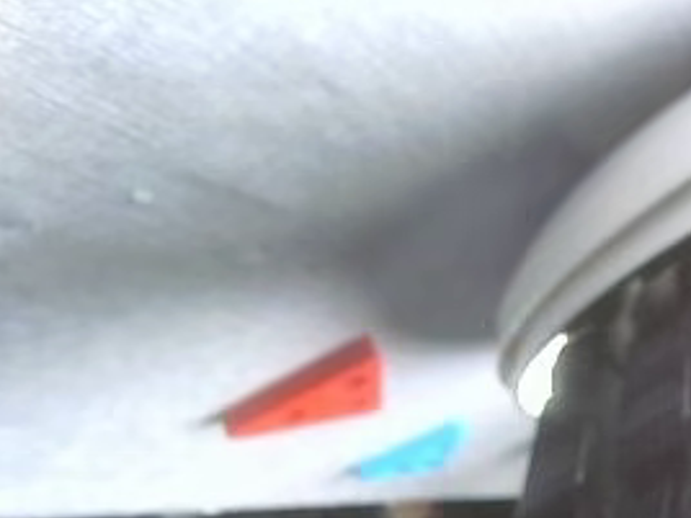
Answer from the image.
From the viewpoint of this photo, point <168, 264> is 18 cm away.
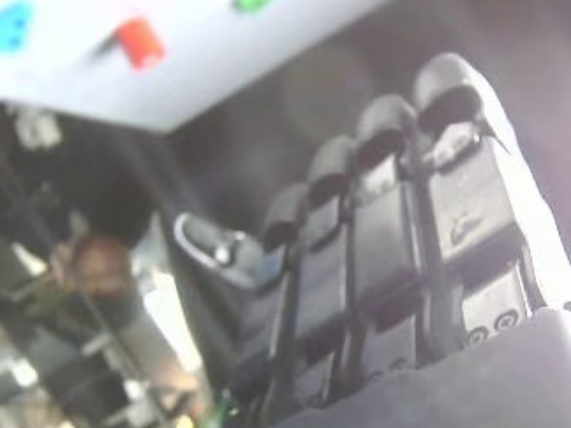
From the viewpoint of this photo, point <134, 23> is 50 cm away.
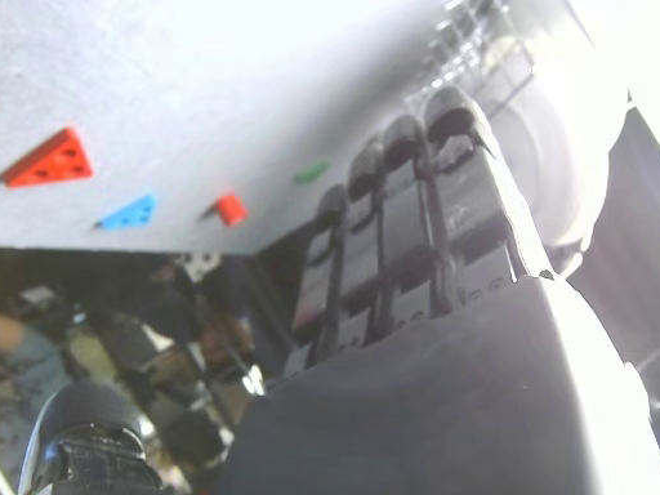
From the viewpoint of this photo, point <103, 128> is 27 cm away.
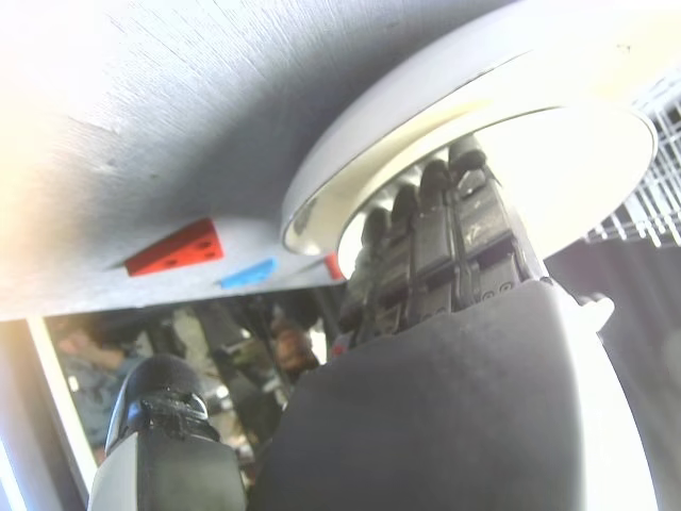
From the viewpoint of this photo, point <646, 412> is 74 cm away.
